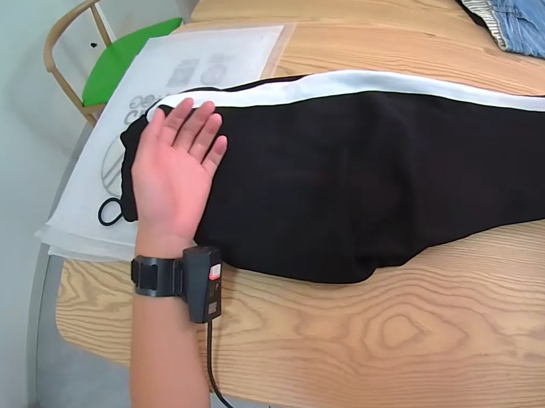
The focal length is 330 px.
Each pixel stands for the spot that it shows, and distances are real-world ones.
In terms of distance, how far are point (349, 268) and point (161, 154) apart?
21.7cm

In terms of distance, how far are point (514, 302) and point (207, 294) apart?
1.079 feet

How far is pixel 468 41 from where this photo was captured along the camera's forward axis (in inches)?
18.10

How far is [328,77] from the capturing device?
426 millimetres

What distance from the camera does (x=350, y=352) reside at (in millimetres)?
302

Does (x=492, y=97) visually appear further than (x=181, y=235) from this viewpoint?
Yes

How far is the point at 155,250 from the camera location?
29.2 centimetres

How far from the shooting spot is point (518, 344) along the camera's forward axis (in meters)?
0.26

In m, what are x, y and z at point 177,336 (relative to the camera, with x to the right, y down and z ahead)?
(-0.097, 0.119, 0.287)

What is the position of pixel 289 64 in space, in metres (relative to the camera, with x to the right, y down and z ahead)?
(0.013, -0.215, 0.479)

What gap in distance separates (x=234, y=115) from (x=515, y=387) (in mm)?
476

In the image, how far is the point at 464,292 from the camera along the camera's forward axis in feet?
0.99

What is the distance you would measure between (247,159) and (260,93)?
116 mm

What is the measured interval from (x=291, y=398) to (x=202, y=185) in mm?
240

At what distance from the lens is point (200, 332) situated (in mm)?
323

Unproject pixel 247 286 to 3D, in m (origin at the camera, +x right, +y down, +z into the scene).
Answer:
(-0.029, 0.087, 0.349)

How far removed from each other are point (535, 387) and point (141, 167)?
0.48m

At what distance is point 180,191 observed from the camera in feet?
1.05

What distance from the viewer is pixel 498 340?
27.0cm

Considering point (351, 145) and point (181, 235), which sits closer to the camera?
point (181, 235)
